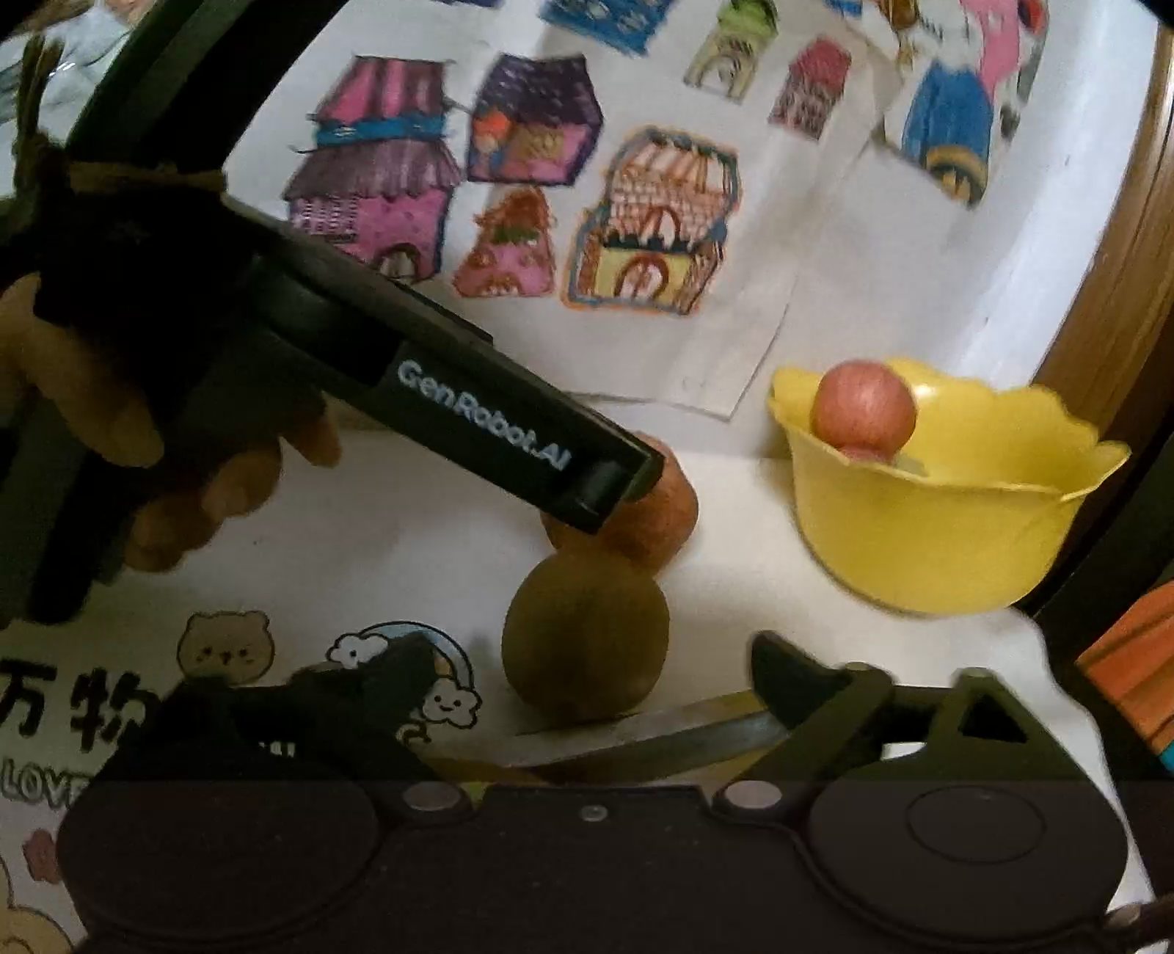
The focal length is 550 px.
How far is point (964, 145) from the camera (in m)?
0.240
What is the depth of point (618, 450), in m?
0.106
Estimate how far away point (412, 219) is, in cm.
20.9
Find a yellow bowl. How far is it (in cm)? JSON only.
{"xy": [968, 534], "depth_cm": 19.5}
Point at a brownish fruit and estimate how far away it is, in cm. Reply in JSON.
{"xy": [585, 641], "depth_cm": 16.8}
